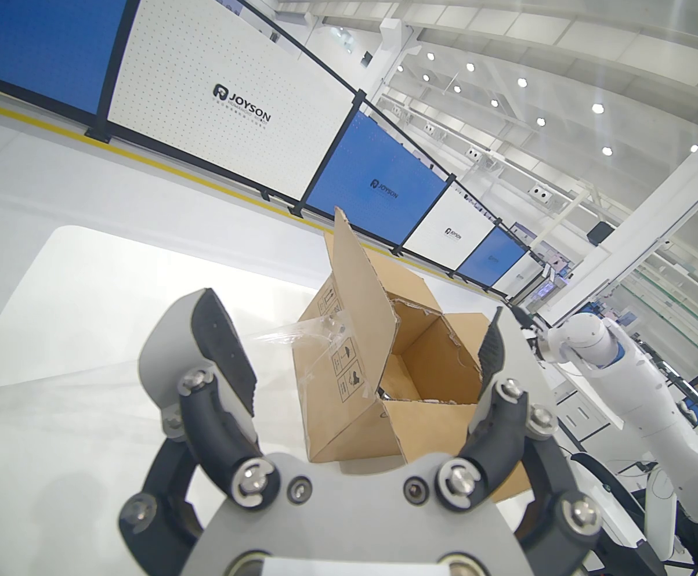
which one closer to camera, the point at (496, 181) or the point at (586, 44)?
the point at (586, 44)

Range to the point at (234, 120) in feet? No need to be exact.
6 ft

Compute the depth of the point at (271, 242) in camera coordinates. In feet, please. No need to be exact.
7 ft

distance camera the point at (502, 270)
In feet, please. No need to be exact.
14 ft

